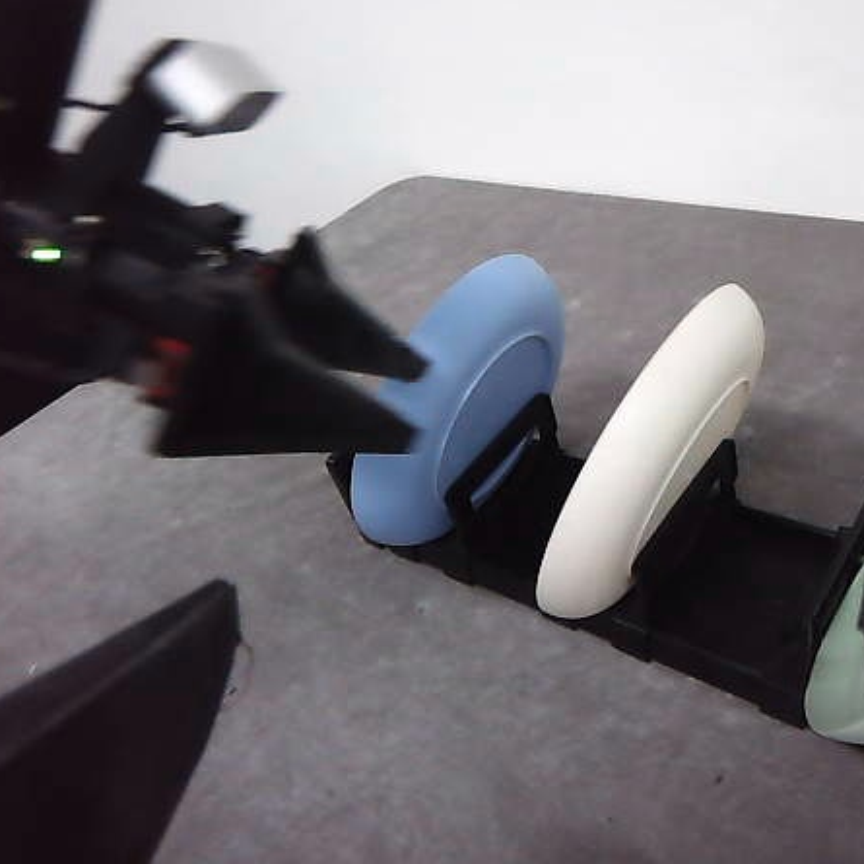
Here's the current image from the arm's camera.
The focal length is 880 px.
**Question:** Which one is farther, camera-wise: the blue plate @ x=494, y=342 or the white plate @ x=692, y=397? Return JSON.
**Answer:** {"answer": "blue plate"}

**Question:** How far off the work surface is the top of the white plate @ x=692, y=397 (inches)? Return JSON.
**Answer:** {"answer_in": 7}

